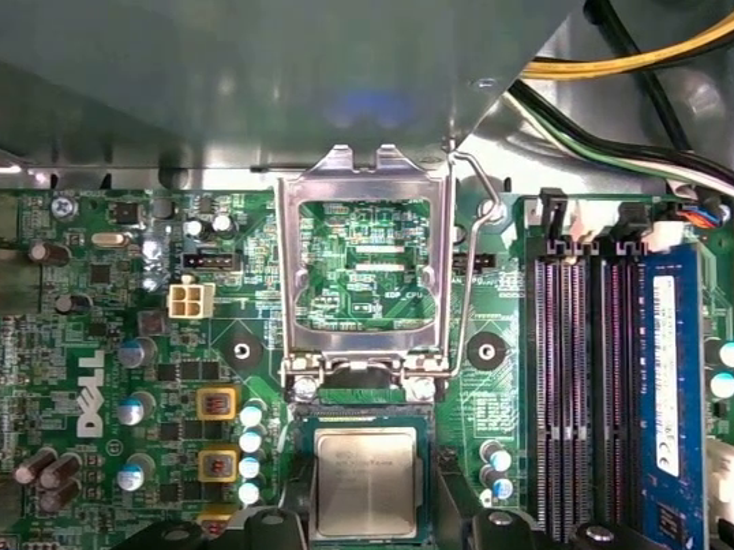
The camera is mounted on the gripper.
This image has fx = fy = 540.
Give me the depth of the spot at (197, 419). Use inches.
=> approx. 6.5 inches
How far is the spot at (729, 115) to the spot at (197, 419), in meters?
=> approx. 0.203 meters
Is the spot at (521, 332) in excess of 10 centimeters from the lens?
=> yes
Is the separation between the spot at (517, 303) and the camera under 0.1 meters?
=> no
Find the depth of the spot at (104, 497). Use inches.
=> approx. 6.4 inches
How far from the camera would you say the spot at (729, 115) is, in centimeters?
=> approx. 18.6 centimeters
